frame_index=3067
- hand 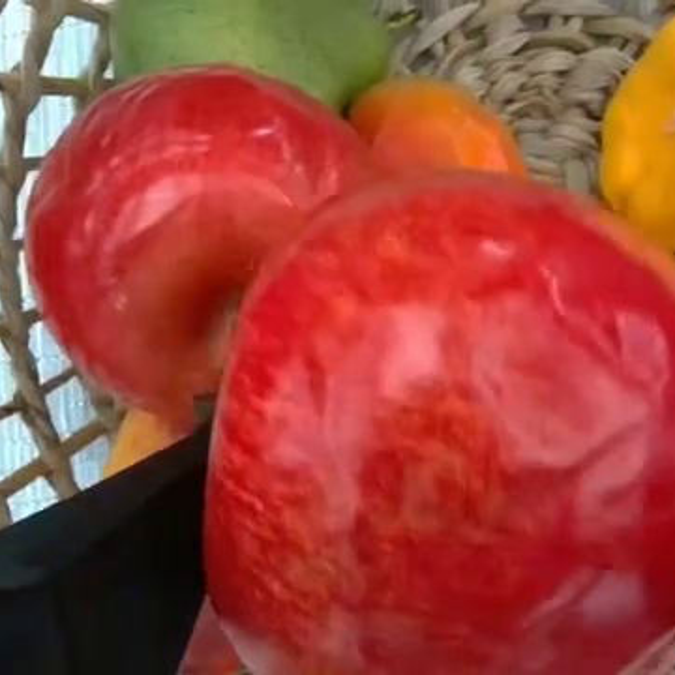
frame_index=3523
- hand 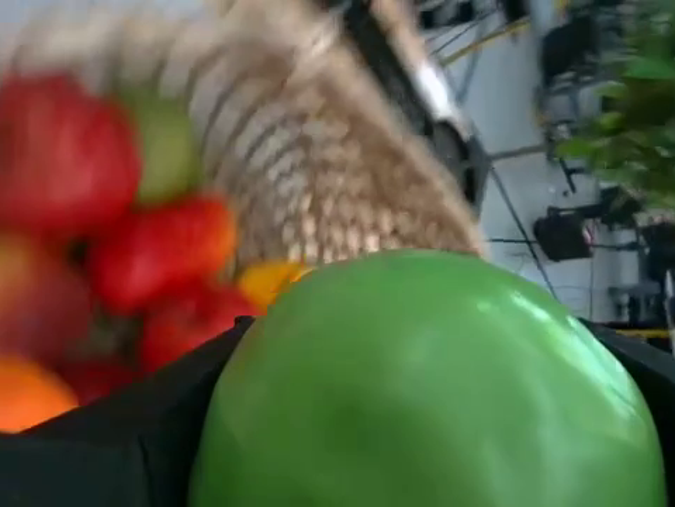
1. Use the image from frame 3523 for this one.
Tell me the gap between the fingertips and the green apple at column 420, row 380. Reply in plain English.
From the fingertips, the distance to the green apple at column 420, row 380 comes to 38 millimeters.
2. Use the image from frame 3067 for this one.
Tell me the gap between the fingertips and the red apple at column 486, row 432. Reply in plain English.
The red apple at column 486, row 432 is located 43 millimeters from the end effector's fingertips.
